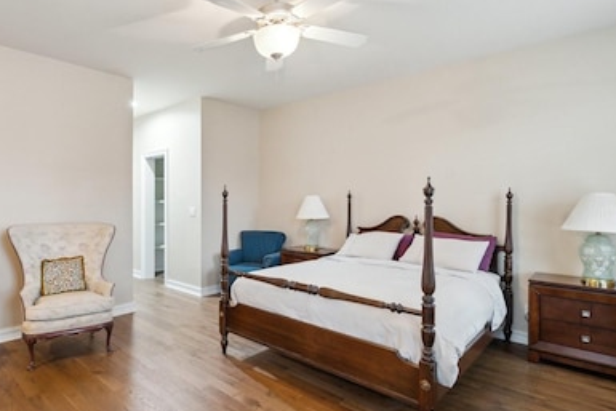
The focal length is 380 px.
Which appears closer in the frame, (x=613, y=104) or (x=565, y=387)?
(x=565, y=387)

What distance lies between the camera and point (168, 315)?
4.08 meters

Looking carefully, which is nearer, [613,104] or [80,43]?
[80,43]

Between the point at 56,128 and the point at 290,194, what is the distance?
3.17m

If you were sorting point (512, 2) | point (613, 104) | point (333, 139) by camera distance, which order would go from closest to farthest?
point (512, 2) → point (613, 104) → point (333, 139)

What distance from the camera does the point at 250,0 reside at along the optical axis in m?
2.70

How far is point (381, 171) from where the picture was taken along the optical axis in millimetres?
4756

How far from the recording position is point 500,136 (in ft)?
13.4

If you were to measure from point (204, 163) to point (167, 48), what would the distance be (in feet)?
6.27

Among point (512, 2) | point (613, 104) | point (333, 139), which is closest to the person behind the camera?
point (512, 2)

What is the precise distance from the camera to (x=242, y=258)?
525 centimetres

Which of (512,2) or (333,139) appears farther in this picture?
(333,139)

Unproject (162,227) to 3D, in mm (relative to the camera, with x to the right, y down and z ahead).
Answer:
(-2625, 397, 6265)

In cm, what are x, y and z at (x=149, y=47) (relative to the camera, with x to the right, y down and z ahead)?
(-149, -147, 328)

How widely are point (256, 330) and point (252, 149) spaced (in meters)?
3.41

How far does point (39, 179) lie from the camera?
329 centimetres

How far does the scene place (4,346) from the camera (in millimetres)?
2920

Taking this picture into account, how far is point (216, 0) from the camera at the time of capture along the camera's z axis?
80.8 inches

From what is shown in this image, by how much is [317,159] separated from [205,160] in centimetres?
154

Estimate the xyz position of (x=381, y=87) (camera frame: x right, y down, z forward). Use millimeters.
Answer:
(775, -1387, 4744)

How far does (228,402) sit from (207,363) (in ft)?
1.97

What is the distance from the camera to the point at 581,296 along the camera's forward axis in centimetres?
335

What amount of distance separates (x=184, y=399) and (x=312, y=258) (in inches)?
98.3
